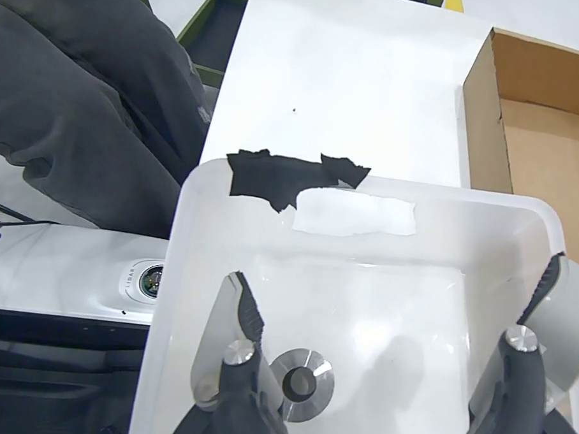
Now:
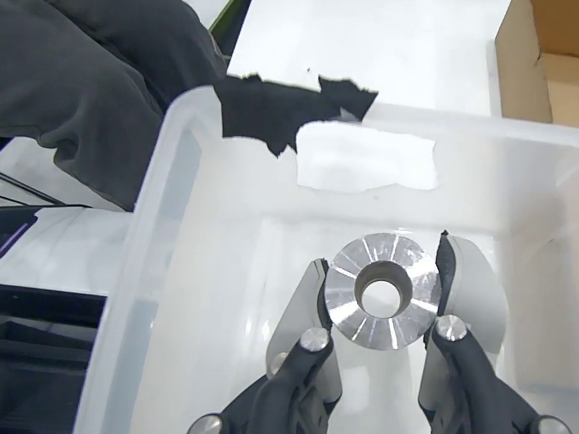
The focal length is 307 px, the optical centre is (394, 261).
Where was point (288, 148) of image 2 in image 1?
[289, 207]
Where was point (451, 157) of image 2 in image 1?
[429, 213]
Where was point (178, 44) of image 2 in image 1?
[153, 62]
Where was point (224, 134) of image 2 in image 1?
[231, 193]
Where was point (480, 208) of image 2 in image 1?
[451, 248]
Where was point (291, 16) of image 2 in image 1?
[275, 54]
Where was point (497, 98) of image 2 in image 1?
[464, 140]
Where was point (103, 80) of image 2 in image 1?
[76, 100]
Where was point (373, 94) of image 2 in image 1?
[367, 169]
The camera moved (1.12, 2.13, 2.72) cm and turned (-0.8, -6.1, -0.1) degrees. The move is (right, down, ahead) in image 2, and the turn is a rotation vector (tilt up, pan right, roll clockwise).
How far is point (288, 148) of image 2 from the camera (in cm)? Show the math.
Match in image 1: (289, 207)
Lens distortion: small
With the camera's turn undone = (289, 207) rotated by (0.8, 6.1, 0.1) degrees = (324, 204)
Disparity in y = 204 - 148 = 56 px
Pixels from centre = 204 - 261 = -57 px
Depth = (focal length * move down - pixels from centre * move ahead) / disparity = (307 * 2.13 - (-57) * 2.72) / 56 = (653.91 - (-155.04)) / 56 = 808.95 / 56 = 14.4 cm
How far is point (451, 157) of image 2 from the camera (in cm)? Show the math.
Match in image 1: (429, 213)
Lens distortion: small
With the camera's turn undone = (429, 213) rotated by (0.8, 6.1, 0.1) degrees = (463, 208)
Disparity in y = 208 - 157 = 51 px
Pixels from centre = 208 - 261 = -53 px
Depth = (focal length * move down - pixels from centre * move ahead) / disparity = (307 * 2.13 - (-53) * 2.72) / 51 = (653.91 - (-144.16)) / 51 = 798.07 / 51 = 15.6 cm
